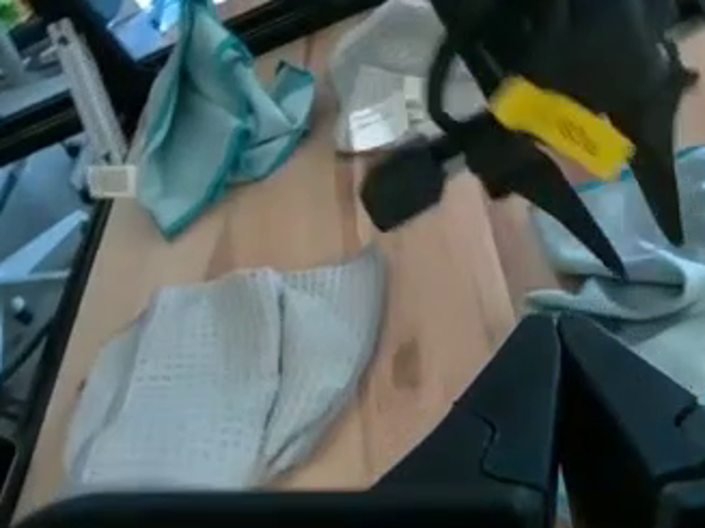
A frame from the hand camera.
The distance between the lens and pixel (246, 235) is 54.1 cm.
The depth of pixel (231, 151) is 57.6 cm.
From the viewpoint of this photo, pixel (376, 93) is 53.2 cm away.
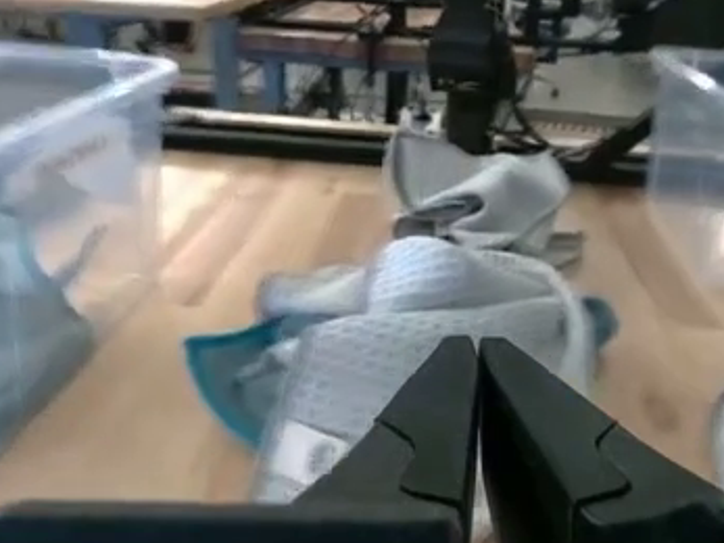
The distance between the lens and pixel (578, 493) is 5.9 cm.
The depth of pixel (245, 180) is 69.0 cm.
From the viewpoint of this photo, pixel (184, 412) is 36.1 cm away.
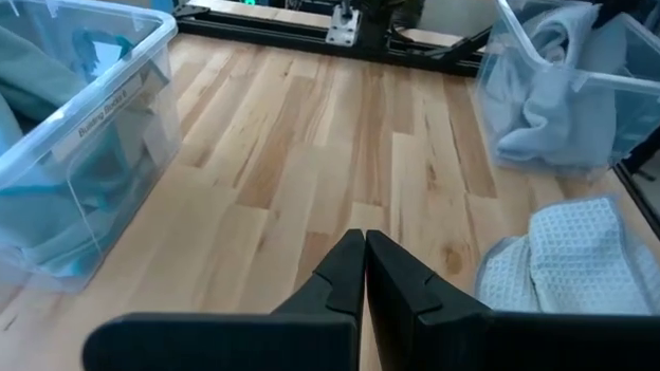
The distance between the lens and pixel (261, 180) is 40.0 cm.
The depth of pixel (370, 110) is 52.2 cm.
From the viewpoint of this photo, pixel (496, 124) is 45.6 cm away.
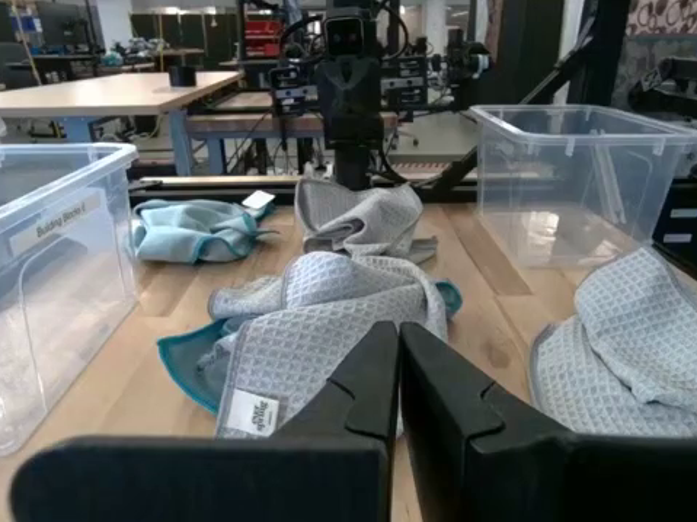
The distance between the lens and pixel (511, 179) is 52.4 cm.
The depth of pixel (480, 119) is 59.1 cm.
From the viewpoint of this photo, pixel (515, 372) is 35.9 cm away.
